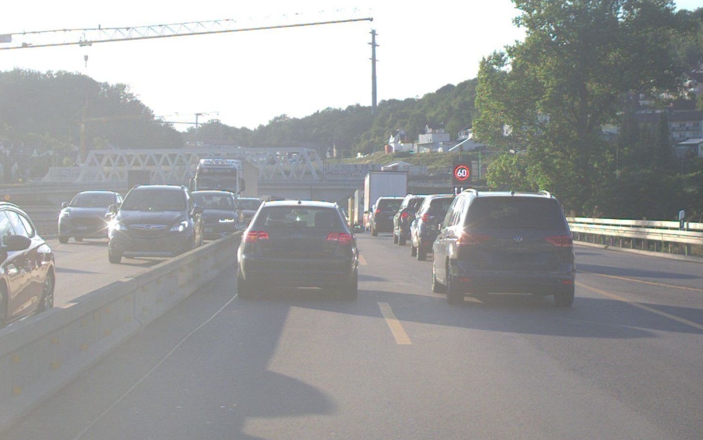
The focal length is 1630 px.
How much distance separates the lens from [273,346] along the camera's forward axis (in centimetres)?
1613

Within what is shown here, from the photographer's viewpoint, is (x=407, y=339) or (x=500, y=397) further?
(x=407, y=339)

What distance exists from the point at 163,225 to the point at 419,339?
59.0ft

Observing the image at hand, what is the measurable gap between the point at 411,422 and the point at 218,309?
10.1 m

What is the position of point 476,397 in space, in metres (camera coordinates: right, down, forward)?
(0.95, 1.33, 12.33)

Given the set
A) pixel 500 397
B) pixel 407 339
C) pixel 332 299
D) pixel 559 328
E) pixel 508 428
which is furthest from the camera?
pixel 332 299

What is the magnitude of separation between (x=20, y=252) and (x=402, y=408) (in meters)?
5.77

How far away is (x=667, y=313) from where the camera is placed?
21.5 meters

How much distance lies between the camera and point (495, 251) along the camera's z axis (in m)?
21.9

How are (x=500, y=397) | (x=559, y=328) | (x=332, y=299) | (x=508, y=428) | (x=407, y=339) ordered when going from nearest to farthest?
(x=508, y=428)
(x=500, y=397)
(x=407, y=339)
(x=559, y=328)
(x=332, y=299)

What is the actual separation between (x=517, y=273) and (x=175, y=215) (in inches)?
542

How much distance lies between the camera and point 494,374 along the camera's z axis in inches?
546

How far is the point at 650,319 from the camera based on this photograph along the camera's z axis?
20598 millimetres

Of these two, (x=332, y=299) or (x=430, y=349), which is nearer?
(x=430, y=349)

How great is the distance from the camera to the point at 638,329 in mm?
18811

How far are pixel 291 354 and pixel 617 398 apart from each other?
4.15 meters

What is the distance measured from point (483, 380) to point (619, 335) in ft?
15.8

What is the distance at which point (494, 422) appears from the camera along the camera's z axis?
10963 mm

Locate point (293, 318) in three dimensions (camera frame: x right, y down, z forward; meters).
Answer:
(-0.69, 1.17, 19.47)

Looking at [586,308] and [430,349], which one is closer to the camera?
[430,349]

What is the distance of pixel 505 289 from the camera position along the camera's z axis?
866 inches

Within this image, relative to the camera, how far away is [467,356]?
1533 centimetres

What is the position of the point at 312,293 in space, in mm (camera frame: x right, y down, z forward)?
(-573, 1087, 24218)
